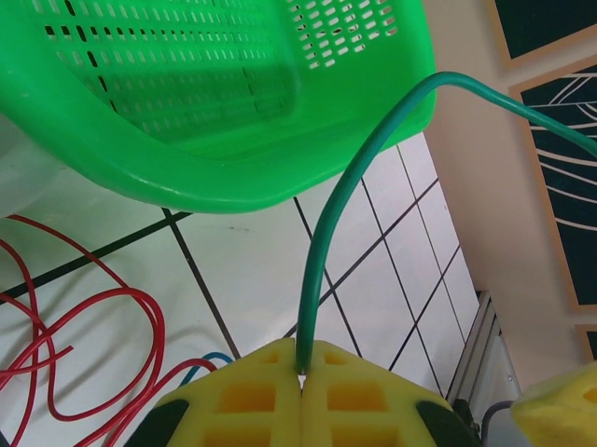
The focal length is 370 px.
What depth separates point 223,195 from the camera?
0.10m

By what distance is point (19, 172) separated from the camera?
77 mm

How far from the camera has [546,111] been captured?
17.86 inches

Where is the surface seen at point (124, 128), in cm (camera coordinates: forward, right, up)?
(8.4, -3.9, 2.2)

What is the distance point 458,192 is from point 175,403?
1.827 ft

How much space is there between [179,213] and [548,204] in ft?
1.62

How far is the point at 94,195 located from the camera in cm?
16.7

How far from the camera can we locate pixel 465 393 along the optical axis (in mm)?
441

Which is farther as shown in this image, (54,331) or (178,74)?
(178,74)

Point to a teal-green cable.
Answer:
[322,251]

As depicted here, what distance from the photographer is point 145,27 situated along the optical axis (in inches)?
7.76

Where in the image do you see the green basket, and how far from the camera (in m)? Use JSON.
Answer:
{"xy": [187, 177], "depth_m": 0.093}

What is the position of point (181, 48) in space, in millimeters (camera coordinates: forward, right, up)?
(213, -67, 103)

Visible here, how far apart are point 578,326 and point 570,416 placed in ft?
1.78

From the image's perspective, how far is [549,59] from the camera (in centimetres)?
43.3

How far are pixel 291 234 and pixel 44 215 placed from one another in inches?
5.92

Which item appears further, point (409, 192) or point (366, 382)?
point (409, 192)

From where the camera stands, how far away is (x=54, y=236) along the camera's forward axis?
153mm

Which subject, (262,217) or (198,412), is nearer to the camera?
(198,412)
